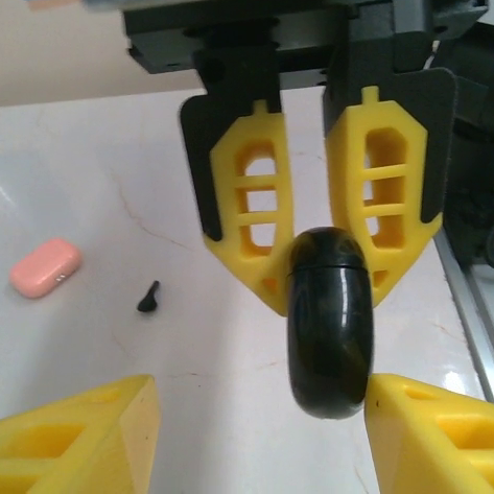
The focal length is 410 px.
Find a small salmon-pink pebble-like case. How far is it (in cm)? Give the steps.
Position in the image: (42, 269)
Edge pixels: (17, 289), (74, 246)
Size in the image = √((74 − 17)² + (289 − 246)²) = 71 px
Actual size ≈ 5.9 cm
Distance = focal length × actual size ÷ size in the image = 410 × 5.9 ÷ 71 = 34.1 cm
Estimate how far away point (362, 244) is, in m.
0.113
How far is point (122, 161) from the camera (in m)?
0.494
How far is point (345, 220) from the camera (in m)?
0.112
